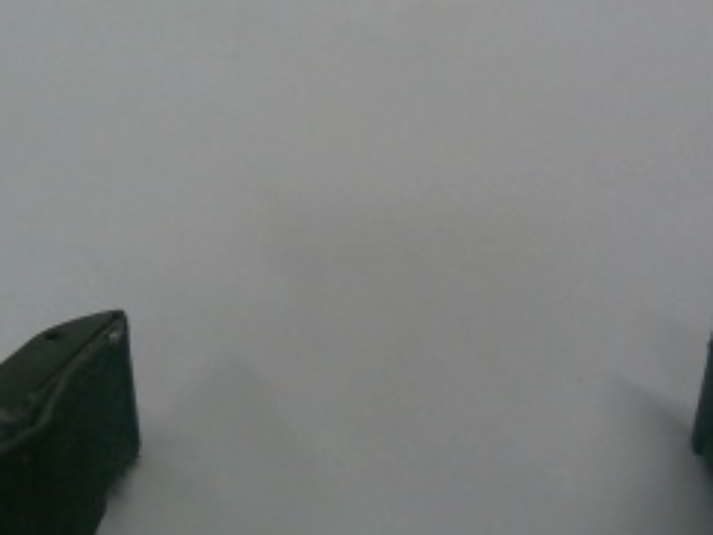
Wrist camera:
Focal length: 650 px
Depth-wise, which is further back, the spot at pixel (625, 409) or the spot at pixel (69, 498)? Tell me briefly. Answer: The spot at pixel (625, 409).
Judging from the image, how far is the spot at pixel (581, 435) from the spot at pixel (516, 19)? Roughly is fine. Tell me briefly. Answer: My estimate is 12 centimetres.
how far away is the spot at pixel (516, 19) from the camera in this shot
Roughly is fine. Tell me briefly. Answer: Depth: 18 centimetres.
What distance separates the spot at pixel (433, 365) from the camera? Roughly is fine. Tell me briefly. Answer: 12 centimetres, roughly.
For this image, determine the depth of the spot at pixel (581, 435). Roughly is fine. Tell me briefly. Answer: The depth is 11 centimetres.
Need depth of the spot at pixel (323, 373) from the camera. Roughly is fine. Tell me briefly. Answer: I'd estimate 11 centimetres.
How far does the spot at pixel (684, 430) lie from the point of view of this shot? Roughly is fine. Tell me briefly. Answer: Close to 11 centimetres.
How far apart, point to point, are the spot at pixel (69, 498) and the spot at pixel (323, 373)? Roughly is fine. Tell me briefly. Answer: I get 5 centimetres.
